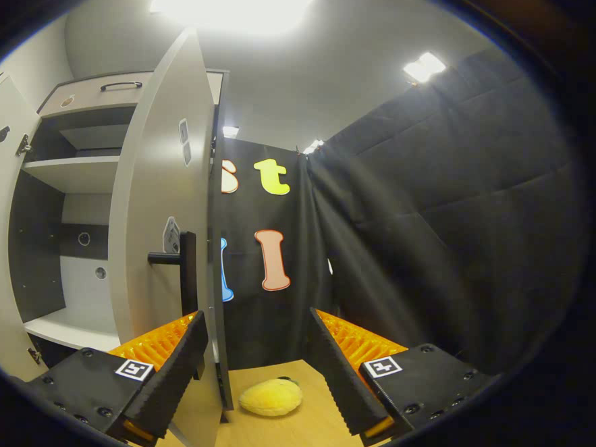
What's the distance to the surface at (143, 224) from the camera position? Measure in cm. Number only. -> 13.8
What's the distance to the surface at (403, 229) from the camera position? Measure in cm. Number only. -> 81.9
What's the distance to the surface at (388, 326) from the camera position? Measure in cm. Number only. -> 76.9
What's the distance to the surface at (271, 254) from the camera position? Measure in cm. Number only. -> 98.3
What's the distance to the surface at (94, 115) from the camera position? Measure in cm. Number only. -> 28.8
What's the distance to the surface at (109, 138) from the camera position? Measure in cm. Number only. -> 41.0
